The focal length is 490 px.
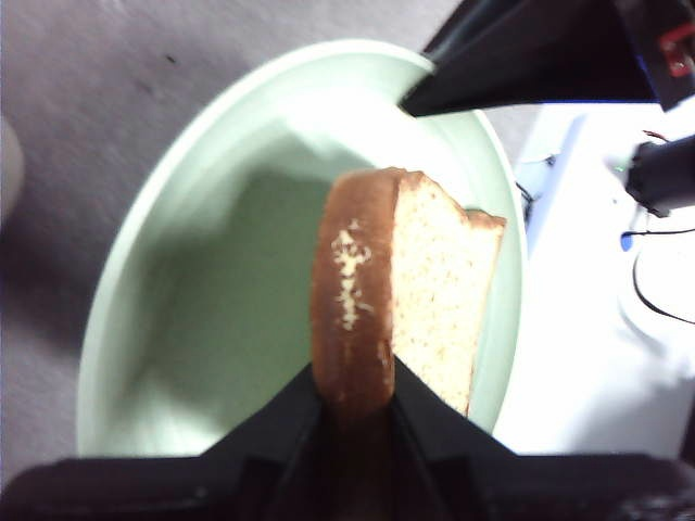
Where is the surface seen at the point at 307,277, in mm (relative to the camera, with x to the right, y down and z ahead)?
(-19, 7, 198)

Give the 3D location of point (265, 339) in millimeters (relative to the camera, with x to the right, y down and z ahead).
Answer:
(-34, 30, 186)

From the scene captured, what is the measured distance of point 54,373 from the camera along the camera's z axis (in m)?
0.27

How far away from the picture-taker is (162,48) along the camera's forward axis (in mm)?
296

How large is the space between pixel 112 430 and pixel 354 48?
124mm

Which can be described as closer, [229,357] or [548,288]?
[229,357]

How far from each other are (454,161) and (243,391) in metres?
0.13

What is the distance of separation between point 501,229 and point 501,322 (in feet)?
0.19

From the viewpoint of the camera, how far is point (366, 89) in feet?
0.57

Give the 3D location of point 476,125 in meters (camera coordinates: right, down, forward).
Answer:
(0.048, -0.054, 0.198)

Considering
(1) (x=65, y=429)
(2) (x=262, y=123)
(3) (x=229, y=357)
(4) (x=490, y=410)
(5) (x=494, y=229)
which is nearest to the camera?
(2) (x=262, y=123)

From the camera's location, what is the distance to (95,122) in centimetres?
28.1

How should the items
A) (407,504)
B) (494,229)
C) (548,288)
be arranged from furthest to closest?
(548,288) > (494,229) > (407,504)

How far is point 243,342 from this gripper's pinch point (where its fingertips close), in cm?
6.1

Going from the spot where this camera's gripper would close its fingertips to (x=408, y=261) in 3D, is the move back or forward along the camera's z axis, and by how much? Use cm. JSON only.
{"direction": "forward", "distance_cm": 3.4}

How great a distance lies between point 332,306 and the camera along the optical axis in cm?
9.3

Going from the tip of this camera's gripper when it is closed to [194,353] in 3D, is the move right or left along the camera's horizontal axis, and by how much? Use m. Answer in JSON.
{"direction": "left", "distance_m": 0.052}

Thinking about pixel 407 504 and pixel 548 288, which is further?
pixel 548 288

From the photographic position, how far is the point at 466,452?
3.11 inches

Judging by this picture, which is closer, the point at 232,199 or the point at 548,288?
the point at 232,199

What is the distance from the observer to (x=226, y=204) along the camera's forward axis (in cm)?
15.7

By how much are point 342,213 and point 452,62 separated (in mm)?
95

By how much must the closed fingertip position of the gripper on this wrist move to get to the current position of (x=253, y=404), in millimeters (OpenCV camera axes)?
(-37, 26, 48)

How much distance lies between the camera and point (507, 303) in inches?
9.30

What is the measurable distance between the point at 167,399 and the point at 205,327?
0.03m

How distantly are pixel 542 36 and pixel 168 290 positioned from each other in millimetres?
135

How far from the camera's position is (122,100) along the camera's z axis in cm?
28.7
